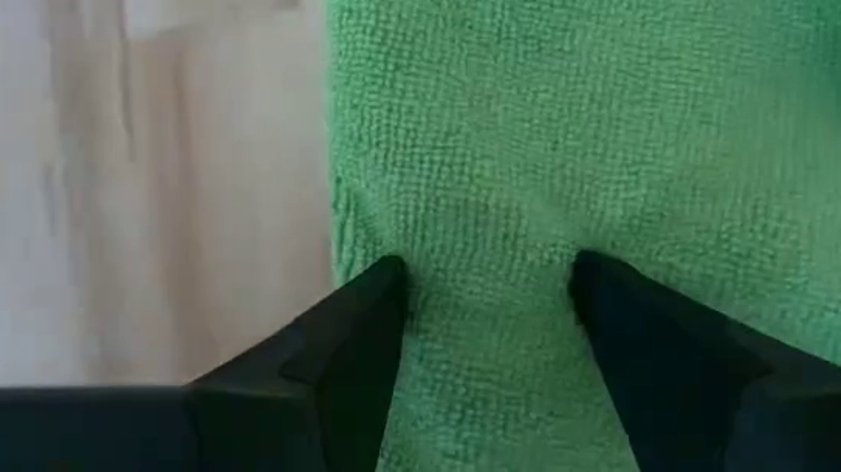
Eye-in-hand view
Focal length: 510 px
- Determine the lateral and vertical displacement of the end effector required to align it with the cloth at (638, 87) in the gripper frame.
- 0.031 m right / 0.039 m up
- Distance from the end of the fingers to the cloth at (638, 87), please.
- 0.052 m
